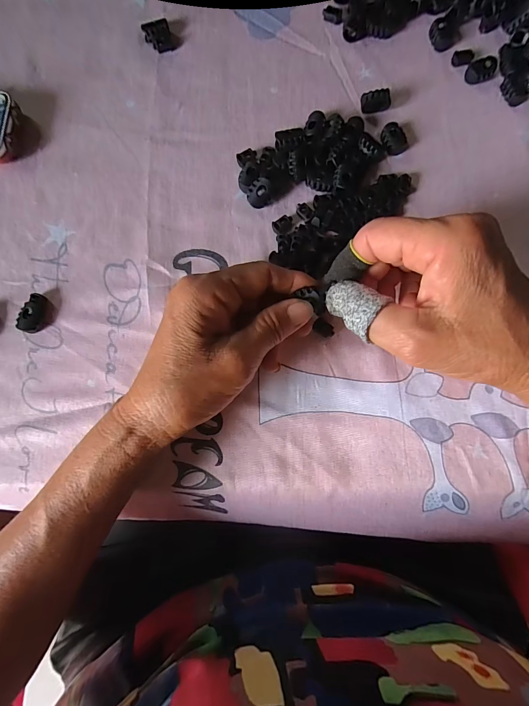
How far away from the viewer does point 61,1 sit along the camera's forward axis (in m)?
0.293

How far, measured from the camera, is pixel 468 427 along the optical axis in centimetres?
23.6

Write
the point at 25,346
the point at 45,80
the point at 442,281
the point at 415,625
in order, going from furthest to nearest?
the point at 45,80
the point at 25,346
the point at 415,625
the point at 442,281

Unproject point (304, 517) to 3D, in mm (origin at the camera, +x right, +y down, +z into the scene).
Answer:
(28, 118, 248)

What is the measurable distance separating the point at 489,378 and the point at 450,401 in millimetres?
73

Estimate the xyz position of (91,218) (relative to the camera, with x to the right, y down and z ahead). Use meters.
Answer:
(-0.133, -0.104, 0.264)

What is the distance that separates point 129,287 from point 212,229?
0.077m

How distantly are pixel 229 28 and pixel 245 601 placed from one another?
0.442 meters

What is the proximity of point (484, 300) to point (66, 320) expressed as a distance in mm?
266

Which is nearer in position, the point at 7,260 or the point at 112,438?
the point at 112,438

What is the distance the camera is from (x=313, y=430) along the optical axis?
0.783ft

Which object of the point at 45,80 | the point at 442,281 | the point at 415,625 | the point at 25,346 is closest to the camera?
the point at 442,281

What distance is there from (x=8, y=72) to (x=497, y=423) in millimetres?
464

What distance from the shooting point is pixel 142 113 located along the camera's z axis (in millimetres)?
277

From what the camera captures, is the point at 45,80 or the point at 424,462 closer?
the point at 424,462

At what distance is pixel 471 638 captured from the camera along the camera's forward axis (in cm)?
20.0

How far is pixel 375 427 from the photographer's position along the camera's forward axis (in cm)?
23.7

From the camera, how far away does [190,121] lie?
10.84 inches

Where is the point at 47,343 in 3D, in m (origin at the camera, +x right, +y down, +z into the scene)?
(-0.159, -0.007, 0.252)

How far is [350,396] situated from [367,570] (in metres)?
0.130

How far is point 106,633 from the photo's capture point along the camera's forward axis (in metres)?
0.287

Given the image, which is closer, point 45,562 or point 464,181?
point 45,562

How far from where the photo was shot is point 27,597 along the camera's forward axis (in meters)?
0.182
